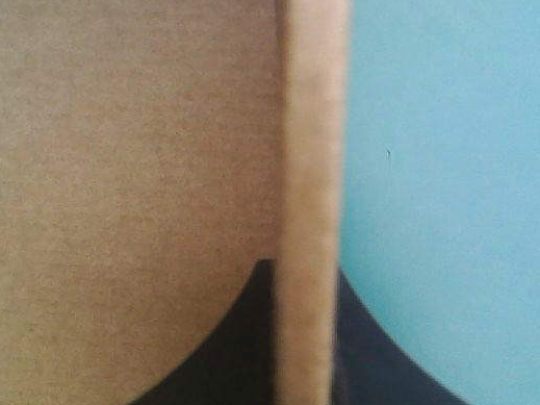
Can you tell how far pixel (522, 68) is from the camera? Its depth is about 13.5 inches.
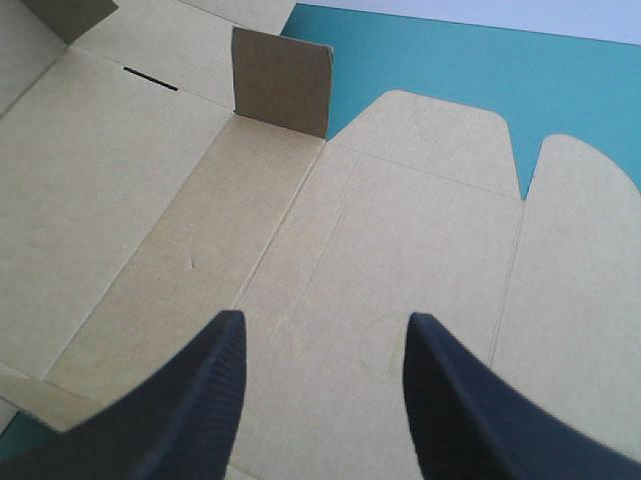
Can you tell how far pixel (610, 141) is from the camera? Its depth is about 18.0 inches.
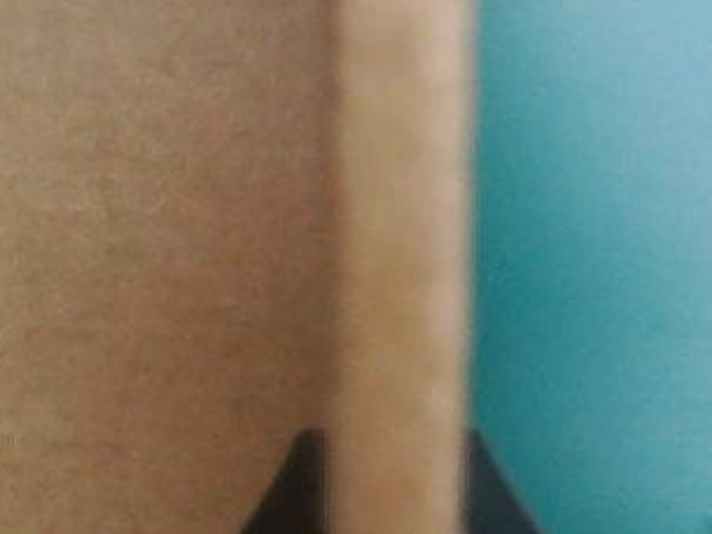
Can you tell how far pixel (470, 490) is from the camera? Its depth is about 4.1 inches.
